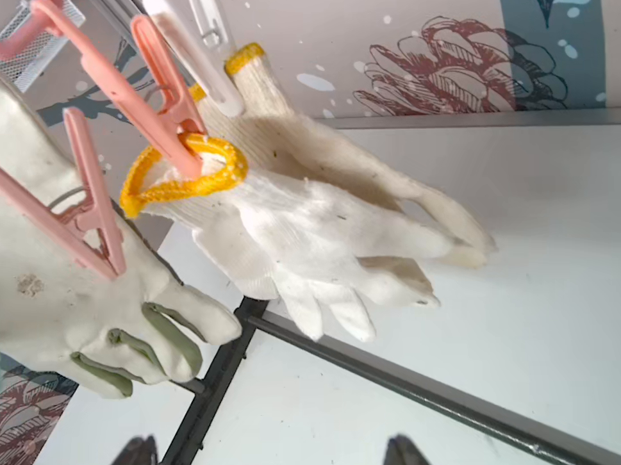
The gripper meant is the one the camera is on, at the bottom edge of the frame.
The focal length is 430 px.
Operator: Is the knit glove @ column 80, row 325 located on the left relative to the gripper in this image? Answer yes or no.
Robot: Yes
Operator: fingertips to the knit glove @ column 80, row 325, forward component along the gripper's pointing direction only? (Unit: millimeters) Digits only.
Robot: 141
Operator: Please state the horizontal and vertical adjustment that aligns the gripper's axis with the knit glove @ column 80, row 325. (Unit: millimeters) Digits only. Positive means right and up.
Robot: [-113, -89]
